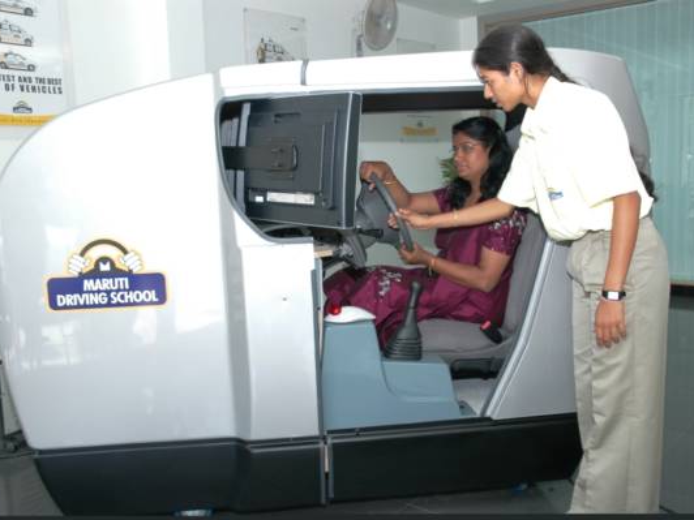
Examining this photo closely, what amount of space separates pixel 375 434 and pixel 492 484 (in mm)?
451

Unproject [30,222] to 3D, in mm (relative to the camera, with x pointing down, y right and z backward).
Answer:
(-106, -888, -1837)

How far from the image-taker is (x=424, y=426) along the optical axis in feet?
6.80

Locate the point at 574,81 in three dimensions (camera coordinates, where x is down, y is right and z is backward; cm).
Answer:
(-53, 67, -192)

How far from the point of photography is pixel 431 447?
206 centimetres

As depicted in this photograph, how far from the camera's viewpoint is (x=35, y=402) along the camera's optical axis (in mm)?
1889

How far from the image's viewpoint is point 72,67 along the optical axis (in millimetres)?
3709

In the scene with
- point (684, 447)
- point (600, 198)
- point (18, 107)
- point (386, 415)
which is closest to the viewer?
point (600, 198)

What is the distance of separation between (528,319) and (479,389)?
0.51 meters

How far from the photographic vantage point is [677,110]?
5746 millimetres

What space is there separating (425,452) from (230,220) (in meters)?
0.95

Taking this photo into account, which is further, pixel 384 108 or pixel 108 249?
pixel 384 108

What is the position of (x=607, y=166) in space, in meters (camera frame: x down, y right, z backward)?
(-0.23, 0.64, -1.61)

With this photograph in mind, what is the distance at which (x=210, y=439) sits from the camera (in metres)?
1.95

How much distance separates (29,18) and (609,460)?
3.48 m

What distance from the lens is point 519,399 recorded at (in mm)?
2084

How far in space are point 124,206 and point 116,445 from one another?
702mm

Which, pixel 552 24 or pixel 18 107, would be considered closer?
pixel 18 107

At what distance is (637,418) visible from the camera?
176cm

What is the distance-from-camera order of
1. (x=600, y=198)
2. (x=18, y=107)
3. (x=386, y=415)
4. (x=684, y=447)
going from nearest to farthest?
1. (x=600, y=198)
2. (x=386, y=415)
3. (x=684, y=447)
4. (x=18, y=107)

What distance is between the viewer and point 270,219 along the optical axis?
6.73ft

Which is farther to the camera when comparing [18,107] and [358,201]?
[18,107]

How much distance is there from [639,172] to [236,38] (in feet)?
11.0
